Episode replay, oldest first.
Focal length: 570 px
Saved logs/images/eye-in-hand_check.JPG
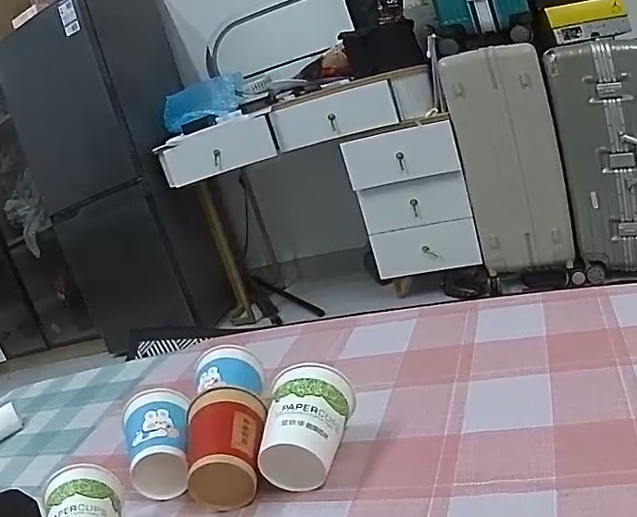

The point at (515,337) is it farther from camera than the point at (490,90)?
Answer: no
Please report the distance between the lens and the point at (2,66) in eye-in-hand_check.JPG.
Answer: Around 199 cm.
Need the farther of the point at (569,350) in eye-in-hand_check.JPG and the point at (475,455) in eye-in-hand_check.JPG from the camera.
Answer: That's the point at (569,350) in eye-in-hand_check.JPG.
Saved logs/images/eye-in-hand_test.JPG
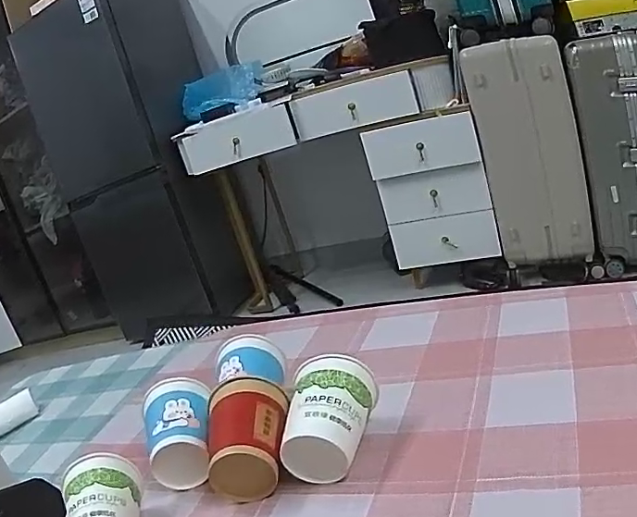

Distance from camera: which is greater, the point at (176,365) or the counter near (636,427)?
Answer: It would be the point at (176,365).
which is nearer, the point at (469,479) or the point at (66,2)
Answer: the point at (469,479)
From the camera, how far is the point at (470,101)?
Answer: 164 cm from the camera.
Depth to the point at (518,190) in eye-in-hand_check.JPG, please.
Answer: Close to 167 cm.
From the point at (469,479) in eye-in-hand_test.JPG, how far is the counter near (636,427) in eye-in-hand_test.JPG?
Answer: Best guess: 13 cm.
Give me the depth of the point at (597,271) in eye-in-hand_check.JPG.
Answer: The depth is 165 cm.
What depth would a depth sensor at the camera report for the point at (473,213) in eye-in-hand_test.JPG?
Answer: Its depth is about 176 cm.
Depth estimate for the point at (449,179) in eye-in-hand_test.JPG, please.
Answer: I'd say 175 cm.
